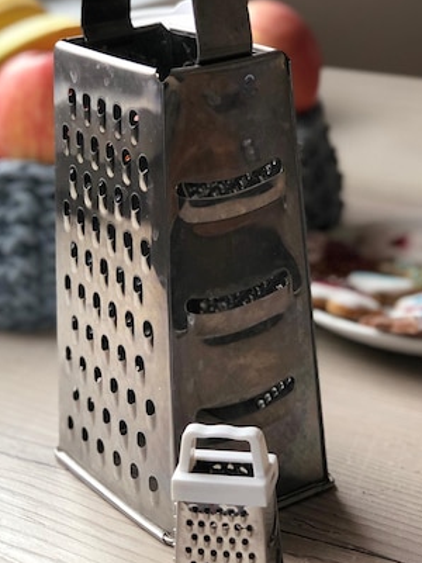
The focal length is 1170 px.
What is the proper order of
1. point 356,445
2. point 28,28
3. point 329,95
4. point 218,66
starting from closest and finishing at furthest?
point 218,66 < point 356,445 < point 28,28 < point 329,95

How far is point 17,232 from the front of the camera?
81 cm

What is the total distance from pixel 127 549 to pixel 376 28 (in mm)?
674

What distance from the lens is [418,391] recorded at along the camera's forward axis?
30.1 inches

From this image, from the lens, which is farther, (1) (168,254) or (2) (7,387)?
(2) (7,387)

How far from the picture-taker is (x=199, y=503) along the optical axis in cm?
54

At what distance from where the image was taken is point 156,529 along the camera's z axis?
62cm

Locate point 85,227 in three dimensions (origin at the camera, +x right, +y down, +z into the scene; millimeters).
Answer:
(-69, -30, 642)

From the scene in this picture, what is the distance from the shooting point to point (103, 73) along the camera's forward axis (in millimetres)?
592

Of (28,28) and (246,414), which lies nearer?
(246,414)

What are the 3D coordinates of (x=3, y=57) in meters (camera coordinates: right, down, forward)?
(-0.18, -0.19, 1.01)

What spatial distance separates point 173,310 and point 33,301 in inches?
10.9

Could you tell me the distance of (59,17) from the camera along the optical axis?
102 centimetres

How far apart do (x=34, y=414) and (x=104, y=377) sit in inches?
5.0

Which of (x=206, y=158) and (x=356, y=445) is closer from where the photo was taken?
(x=206, y=158)

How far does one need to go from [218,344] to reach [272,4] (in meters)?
0.50

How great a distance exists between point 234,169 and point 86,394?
0.17 m

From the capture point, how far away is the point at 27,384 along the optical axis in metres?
0.79

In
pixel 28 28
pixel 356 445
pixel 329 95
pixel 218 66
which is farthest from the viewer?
pixel 329 95

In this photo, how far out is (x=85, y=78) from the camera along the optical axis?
0.61m

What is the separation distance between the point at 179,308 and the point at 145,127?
0.09 meters

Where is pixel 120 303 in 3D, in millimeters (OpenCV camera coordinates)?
(-48, 12, 619)

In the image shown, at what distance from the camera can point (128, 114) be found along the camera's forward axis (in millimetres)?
580
